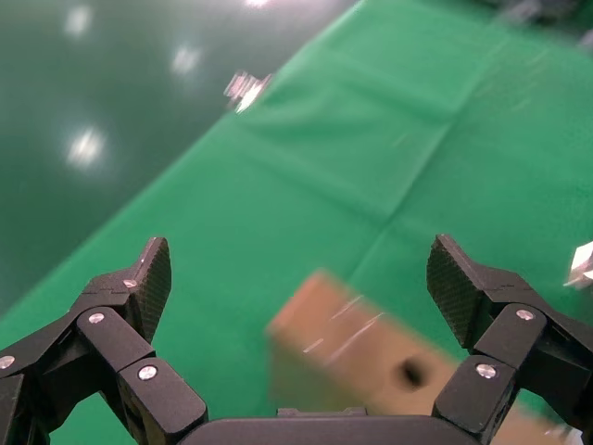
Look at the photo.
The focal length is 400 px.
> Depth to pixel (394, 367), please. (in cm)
The depth is 26.7 centimetres.
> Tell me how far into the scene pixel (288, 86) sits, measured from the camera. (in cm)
Pixel (288, 86) sits about 70.6 centimetres away.
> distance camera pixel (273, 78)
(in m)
Estimated at 0.711 metres.
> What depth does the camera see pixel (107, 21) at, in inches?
I'd say 29.0 inches.
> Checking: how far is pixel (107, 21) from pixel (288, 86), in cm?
I'd say 37.1 centimetres.
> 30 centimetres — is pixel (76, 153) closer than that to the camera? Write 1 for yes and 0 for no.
0
